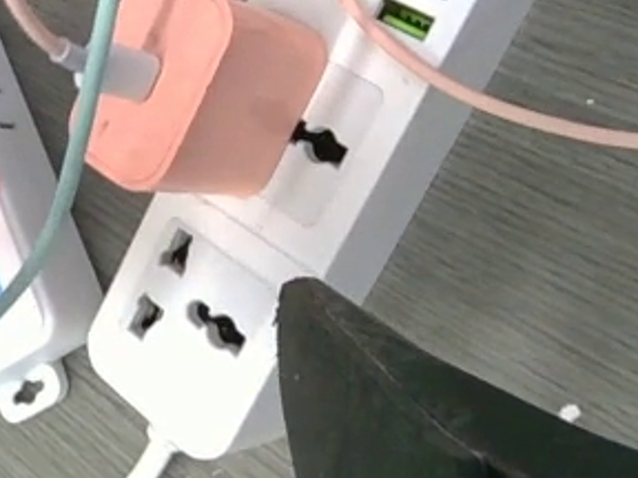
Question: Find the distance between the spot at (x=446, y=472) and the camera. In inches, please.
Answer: It's roughly 3 in from the lens.

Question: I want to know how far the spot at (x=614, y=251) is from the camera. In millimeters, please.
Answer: Maybe 220 mm.

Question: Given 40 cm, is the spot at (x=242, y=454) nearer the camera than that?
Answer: Yes

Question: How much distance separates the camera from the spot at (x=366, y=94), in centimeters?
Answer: It's 21 cm away.

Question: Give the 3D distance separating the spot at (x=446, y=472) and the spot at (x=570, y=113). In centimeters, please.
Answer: Straight line: 15 cm.

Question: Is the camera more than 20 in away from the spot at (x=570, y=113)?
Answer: No

